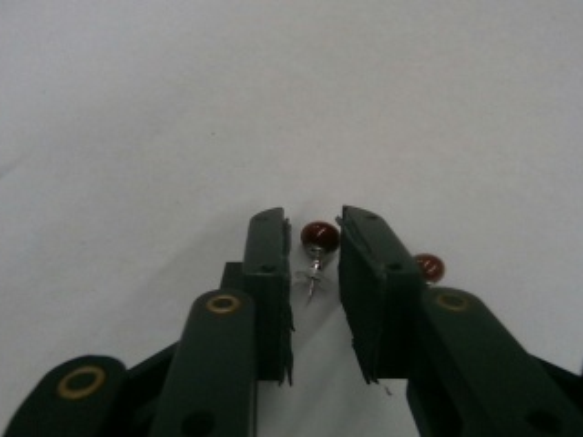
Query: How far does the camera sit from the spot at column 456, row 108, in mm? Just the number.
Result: 148
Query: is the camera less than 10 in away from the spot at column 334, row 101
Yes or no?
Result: Yes.
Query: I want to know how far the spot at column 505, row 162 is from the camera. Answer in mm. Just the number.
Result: 140
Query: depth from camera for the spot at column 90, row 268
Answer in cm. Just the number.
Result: 10.7
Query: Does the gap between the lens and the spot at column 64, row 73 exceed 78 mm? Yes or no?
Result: Yes.
